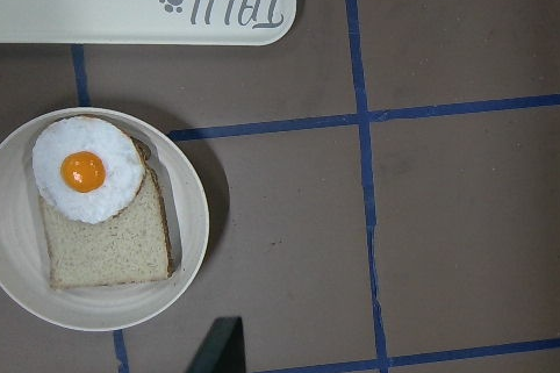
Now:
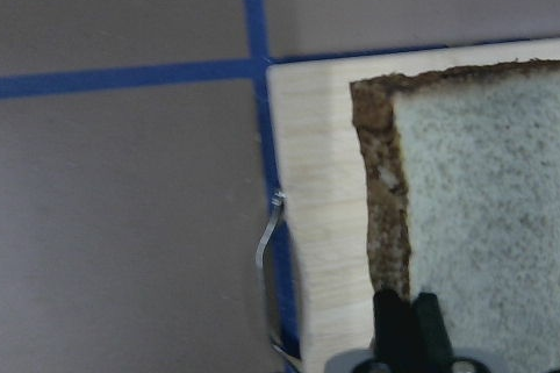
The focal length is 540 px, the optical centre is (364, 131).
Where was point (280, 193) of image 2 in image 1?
out of view
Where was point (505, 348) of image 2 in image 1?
out of view
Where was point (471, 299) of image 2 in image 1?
out of view
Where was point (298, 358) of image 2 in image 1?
out of view
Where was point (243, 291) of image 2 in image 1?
out of view
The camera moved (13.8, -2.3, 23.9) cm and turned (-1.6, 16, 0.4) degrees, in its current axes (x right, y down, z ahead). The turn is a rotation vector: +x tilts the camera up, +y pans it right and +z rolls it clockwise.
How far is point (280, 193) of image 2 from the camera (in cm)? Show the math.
In image 1: out of view, so can't triangulate
Estimated depth ≈ 29.9 cm
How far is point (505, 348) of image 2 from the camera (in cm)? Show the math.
In image 1: out of view, so can't triangulate
Estimated depth ≈ 17.9 cm
